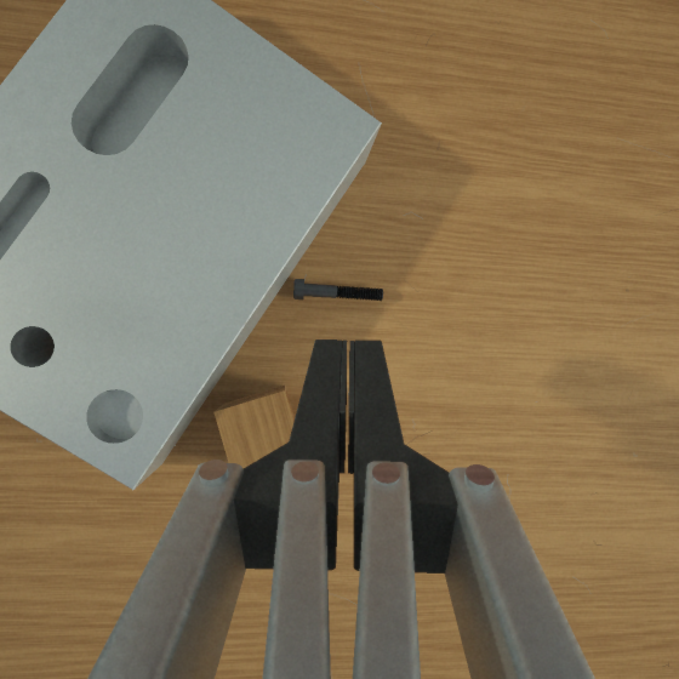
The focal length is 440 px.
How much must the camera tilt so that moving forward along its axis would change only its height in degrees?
7
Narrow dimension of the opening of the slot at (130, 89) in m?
0.023
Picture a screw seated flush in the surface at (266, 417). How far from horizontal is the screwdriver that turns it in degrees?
90
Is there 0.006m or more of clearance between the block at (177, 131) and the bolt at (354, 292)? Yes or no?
No.
